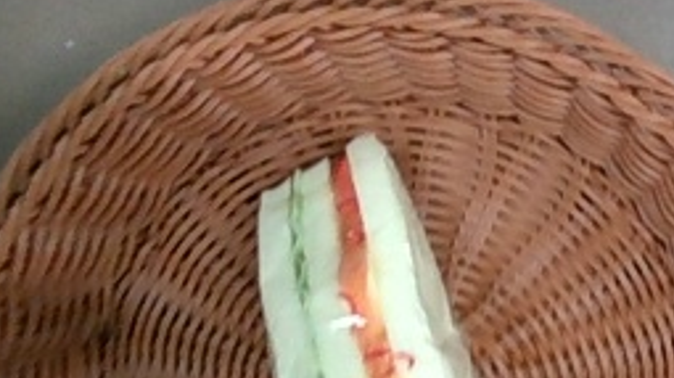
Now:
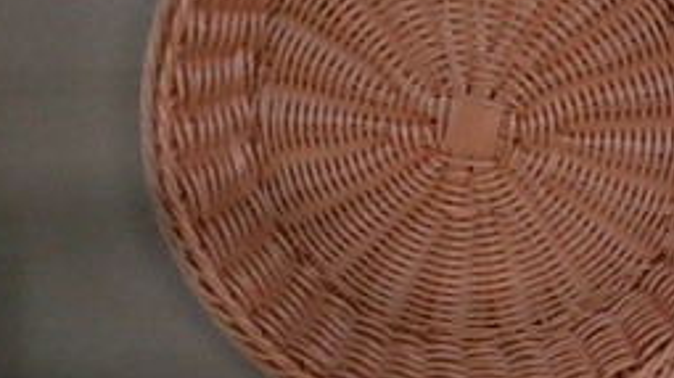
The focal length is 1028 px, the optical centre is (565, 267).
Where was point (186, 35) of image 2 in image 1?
[48, 196]
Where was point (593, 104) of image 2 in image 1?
out of view
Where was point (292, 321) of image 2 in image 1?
out of view
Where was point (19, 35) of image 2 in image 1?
out of view
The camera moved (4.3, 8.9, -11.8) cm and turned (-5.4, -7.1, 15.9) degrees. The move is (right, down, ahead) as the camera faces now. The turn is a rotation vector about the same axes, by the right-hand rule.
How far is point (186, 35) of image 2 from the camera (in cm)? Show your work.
Match in image 1: (48, 196)
Lens distortion: small
Corrected for the turn = (48, 196) rotated by (5.4, 7.1, -15.9) degrees = (183, 226)
Parallax in y = 226 - 35 = 191 px
Pixels from centre = 226 - 267 = -41 px
Depth = (focal length × move down - pixels from centre × move ahead) / parallax = (1028 × 8.9 - (-41) × (-11.8)) / 191 = (9149.2 - 483.8) / 191 = 8665.4 / 191 = 45.4 cm
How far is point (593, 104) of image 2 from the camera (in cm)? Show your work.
Match in image 1: out of view, so can't triangulate
Depth ≈ 49.5 cm
